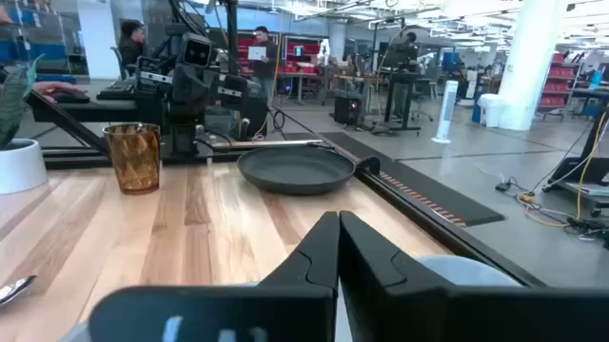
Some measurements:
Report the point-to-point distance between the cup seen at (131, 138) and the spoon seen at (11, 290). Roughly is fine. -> 27 cm
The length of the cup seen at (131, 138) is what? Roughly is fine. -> 13 cm
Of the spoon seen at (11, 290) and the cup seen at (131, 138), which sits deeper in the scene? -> the cup
